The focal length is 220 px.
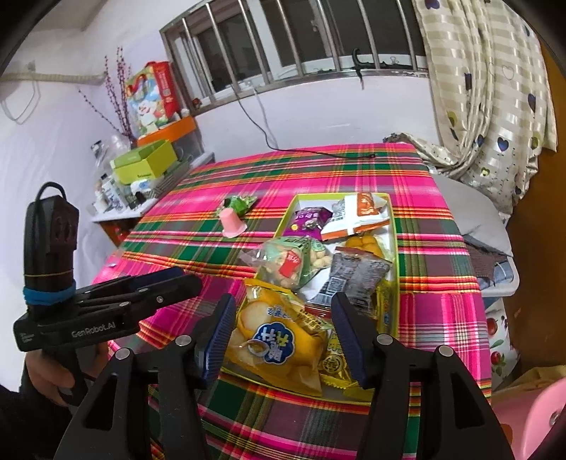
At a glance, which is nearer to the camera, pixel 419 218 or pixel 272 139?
pixel 419 218

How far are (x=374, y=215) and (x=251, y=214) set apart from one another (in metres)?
0.24

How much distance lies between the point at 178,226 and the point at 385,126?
74.4cm

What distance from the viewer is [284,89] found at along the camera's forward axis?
2.219ft

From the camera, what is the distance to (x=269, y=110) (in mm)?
752

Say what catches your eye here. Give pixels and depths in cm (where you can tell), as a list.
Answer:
- curtain (495, 88)
- yellow cake packet (279, 339): 16.1 cm
- grey packet (350, 279): 18.2 cm

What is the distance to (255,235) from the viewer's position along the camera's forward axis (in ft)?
1.17

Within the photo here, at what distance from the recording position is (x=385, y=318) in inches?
6.91

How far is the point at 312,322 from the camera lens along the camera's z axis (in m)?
0.19

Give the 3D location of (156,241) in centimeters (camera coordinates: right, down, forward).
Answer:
(-28.7, 0.1, 43.8)

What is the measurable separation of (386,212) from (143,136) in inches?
40.15

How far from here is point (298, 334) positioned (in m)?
0.16

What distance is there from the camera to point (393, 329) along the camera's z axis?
0.16 metres

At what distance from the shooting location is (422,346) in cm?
16.1

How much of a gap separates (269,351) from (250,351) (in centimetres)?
1.9

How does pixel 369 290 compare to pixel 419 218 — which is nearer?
pixel 369 290

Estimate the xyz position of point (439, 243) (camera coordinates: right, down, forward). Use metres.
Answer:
(0.214, 0.004, 0.241)

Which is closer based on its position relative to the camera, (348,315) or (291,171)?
(348,315)
